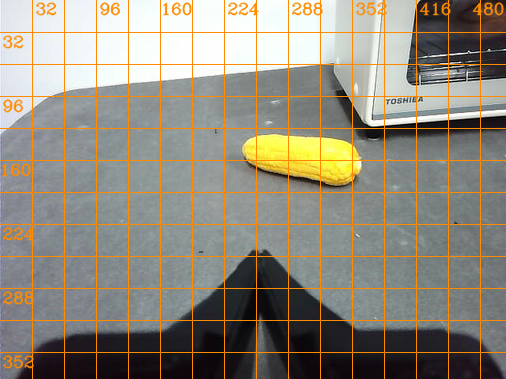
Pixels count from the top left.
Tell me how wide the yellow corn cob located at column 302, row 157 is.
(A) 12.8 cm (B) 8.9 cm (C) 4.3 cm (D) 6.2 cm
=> C
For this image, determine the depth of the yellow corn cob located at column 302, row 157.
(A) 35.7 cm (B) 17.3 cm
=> A
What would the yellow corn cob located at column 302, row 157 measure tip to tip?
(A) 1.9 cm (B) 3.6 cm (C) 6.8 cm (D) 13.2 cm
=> D
